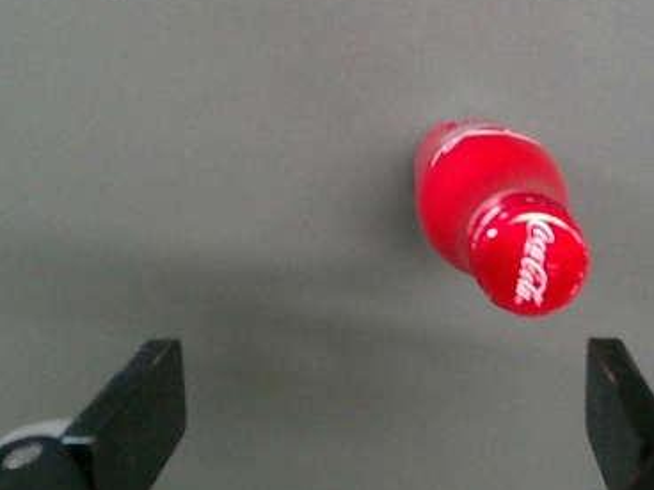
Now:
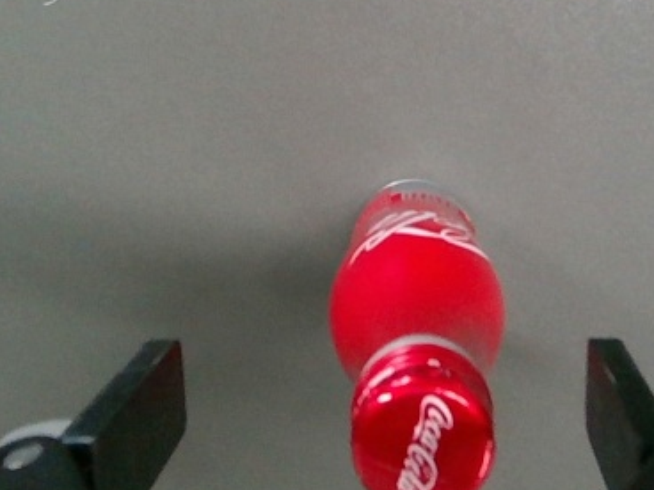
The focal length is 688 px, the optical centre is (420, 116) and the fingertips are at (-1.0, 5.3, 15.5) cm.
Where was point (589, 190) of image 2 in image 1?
[618, 105]
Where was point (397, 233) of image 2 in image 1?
[467, 136]
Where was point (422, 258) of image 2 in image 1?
[493, 146]
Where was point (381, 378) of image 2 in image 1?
[487, 221]
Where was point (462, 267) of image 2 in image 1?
[529, 148]
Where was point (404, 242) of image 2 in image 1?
[475, 140]
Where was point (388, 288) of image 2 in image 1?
[470, 169]
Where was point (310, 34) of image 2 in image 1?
out of view
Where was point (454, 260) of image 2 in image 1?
[521, 144]
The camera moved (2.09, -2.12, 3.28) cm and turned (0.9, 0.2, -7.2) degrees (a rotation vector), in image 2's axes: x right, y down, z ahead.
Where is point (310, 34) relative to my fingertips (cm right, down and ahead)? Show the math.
Match in image 1: out of view, so can't triangulate
Depth ≈ 29.6 cm
Right of the camera = (x - centre x) * depth / focal length = (310 - 420) * 29.6 / 688 = -4.7 cm
Down from the camera = (y - centre y) * depth / focal length = (34 - 116) * 29.6 / 688 = -3.5 cm
From the fingertips = (right, down, depth) - fingertips = (-4.7, -3.5, 29.6) - (-1.0, 5.3, 15.5) = (-3.7, -8.8, 14.1) cm
Between the fingers? no
